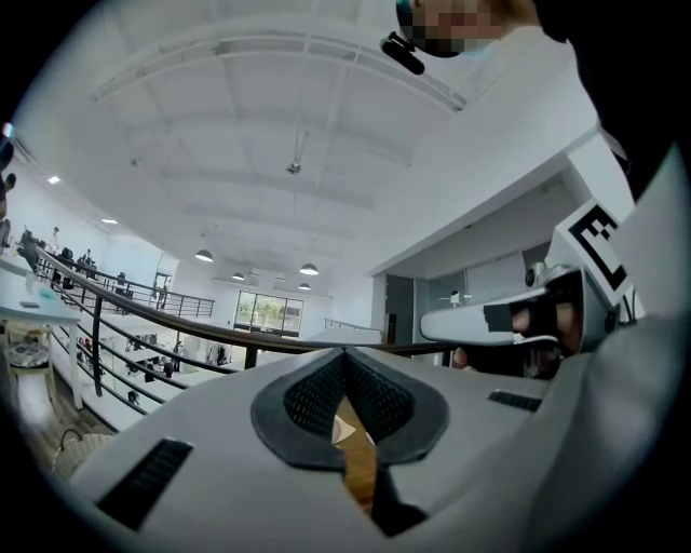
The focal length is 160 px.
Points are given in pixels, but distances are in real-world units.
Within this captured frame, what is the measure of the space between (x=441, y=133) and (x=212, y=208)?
5.455 m

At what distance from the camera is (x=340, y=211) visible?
382.9cm

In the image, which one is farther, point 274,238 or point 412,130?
point 274,238

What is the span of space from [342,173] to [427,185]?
5.307 ft

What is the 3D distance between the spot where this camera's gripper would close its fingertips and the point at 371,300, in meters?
3.622

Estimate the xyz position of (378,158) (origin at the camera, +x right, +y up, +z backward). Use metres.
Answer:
(0.572, 1.897, -2.368)

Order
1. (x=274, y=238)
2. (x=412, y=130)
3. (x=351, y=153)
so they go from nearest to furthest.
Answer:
(x=412, y=130) → (x=351, y=153) → (x=274, y=238)

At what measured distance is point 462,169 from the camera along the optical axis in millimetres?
1284

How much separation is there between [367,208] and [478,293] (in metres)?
3.012

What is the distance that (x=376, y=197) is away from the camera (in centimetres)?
329.8

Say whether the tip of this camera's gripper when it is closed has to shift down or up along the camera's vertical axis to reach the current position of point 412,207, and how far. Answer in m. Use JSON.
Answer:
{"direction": "up", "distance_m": 0.962}

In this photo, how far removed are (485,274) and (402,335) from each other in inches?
91.71

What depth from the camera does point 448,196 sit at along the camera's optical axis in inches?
58.47

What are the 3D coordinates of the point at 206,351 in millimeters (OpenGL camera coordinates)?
(-6476, -3777, -5868)

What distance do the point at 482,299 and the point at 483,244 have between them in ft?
3.589

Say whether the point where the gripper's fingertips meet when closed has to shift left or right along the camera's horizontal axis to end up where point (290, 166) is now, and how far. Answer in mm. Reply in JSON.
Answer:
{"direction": "left", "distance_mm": 668}

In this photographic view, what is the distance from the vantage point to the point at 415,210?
206.6 cm

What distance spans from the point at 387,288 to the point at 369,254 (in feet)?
3.278

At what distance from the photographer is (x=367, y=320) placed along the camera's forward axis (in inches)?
144.34

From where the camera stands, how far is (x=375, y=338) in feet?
8.120

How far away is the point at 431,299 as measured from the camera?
405.9 cm

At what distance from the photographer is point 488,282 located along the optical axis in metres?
2.576

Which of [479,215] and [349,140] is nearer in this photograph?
[479,215]

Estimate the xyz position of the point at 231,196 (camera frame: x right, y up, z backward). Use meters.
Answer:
(-2.749, 1.853, -3.308)

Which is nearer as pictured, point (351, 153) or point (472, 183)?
point (472, 183)

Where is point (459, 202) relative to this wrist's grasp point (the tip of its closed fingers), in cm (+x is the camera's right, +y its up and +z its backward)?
(112.9, 73.7, -123.0)

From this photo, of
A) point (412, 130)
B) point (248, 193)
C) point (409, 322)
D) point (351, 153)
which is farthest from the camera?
point (409, 322)
